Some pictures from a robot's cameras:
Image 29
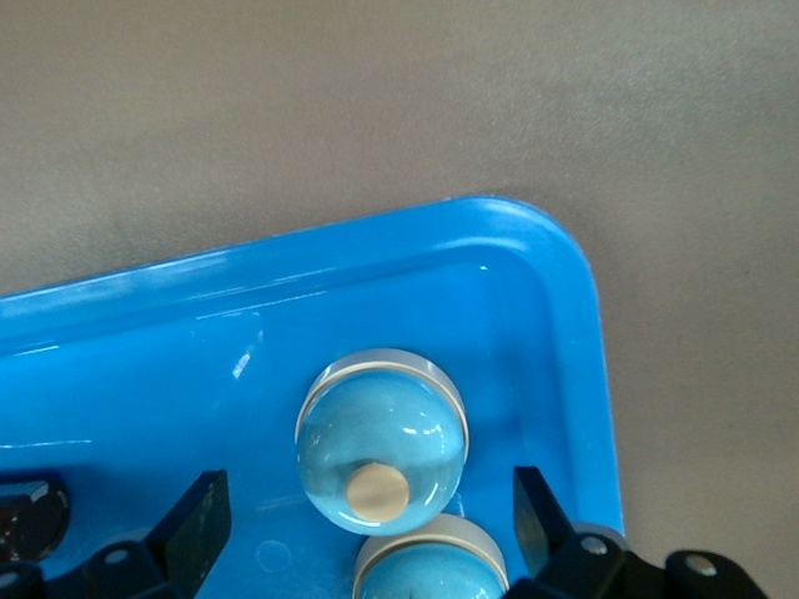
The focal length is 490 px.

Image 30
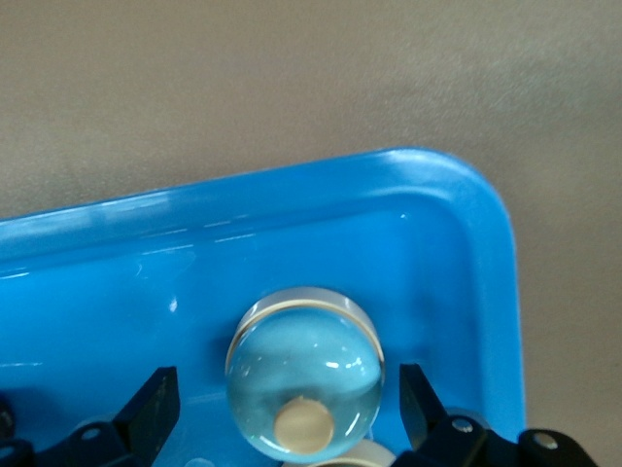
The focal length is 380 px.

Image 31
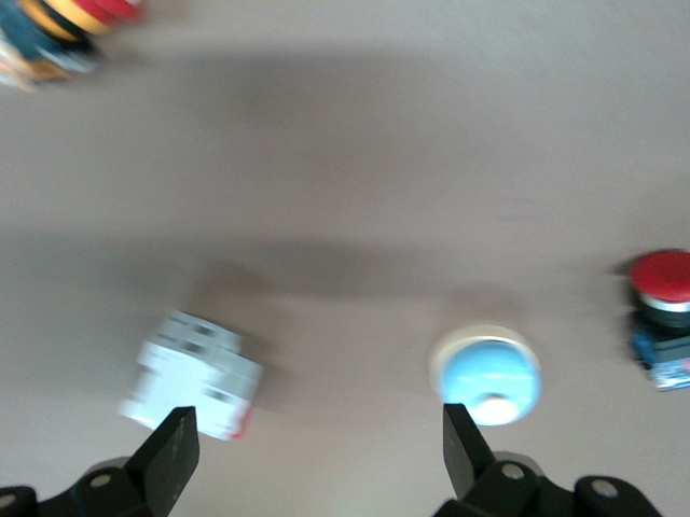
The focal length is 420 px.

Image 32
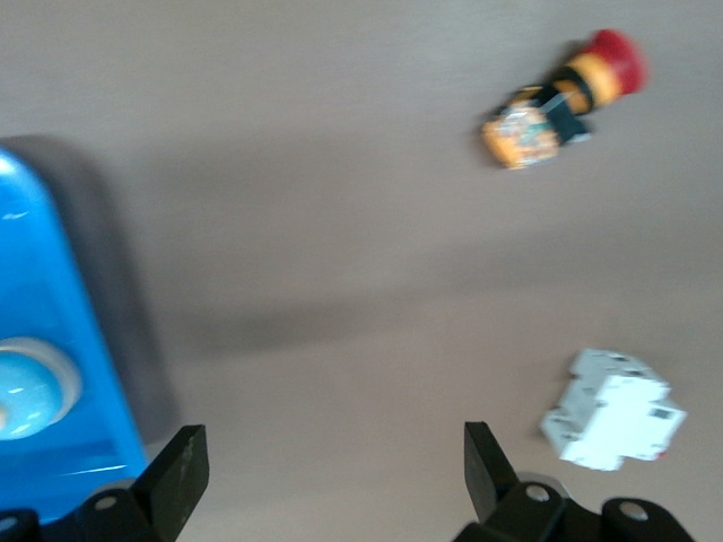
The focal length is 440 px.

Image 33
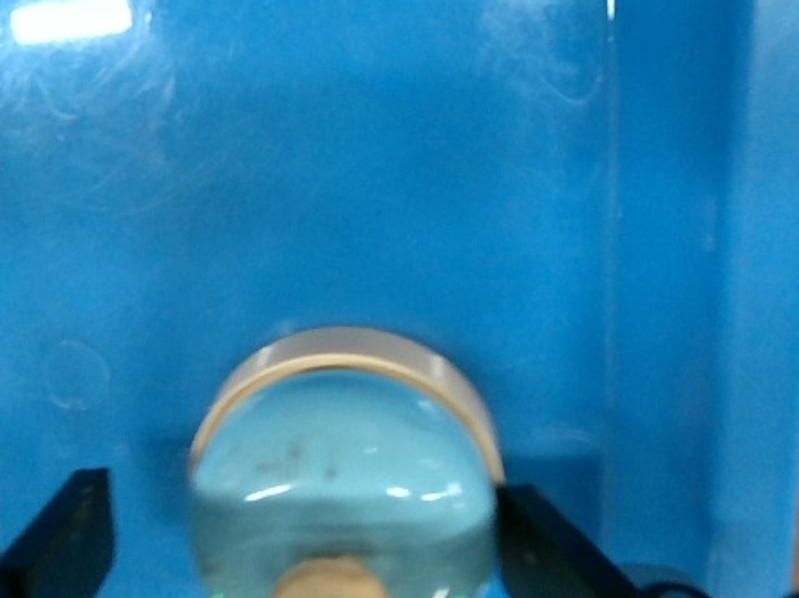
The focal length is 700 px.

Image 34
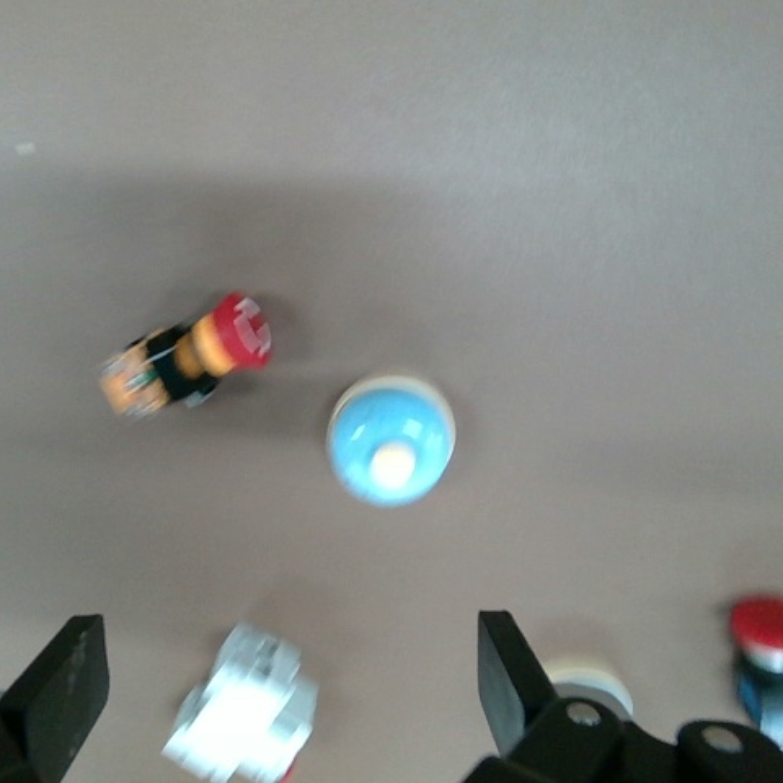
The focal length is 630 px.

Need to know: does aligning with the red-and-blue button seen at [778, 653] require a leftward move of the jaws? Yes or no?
no
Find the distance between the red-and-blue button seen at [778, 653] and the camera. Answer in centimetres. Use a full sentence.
The range from the camera to the red-and-blue button seen at [778, 653] is 31.7 cm.
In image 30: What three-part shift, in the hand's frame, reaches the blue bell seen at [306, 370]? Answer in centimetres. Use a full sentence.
To touch the blue bell seen at [306, 370], the robot must shift its gripper 0.8 cm to the right, 1.9 cm up and 3.7 cm back.
